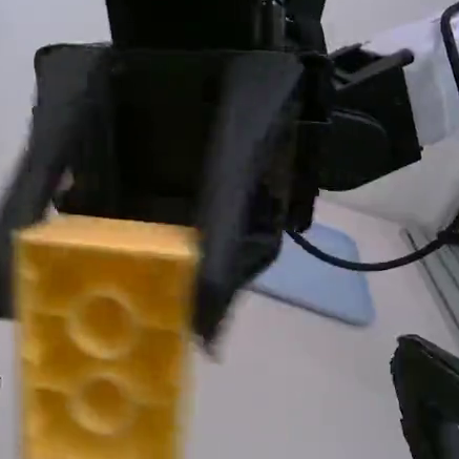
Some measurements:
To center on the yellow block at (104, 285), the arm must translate left.
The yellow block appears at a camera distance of 70 millimeters.
